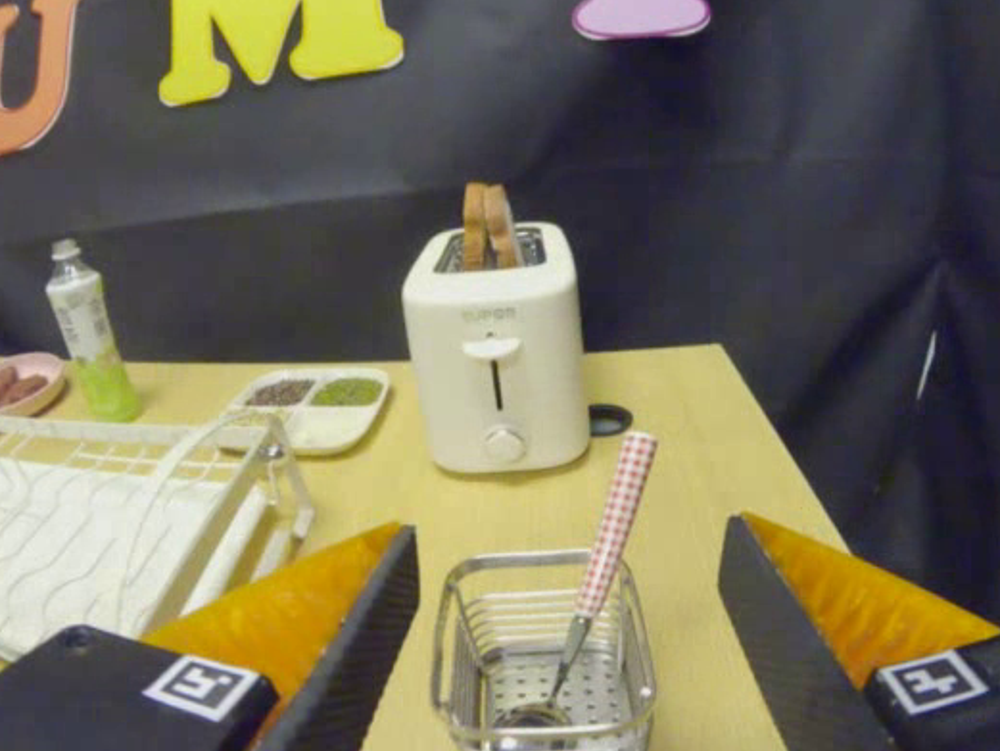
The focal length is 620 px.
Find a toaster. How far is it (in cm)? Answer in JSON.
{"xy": [492, 321], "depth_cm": 39.6}
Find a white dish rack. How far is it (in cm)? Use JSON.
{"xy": [83, 523], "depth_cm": 31.7}
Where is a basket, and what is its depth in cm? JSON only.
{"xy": [526, 634], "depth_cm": 25.8}
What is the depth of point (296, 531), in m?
0.352
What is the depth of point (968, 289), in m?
0.701
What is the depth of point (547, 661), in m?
0.242
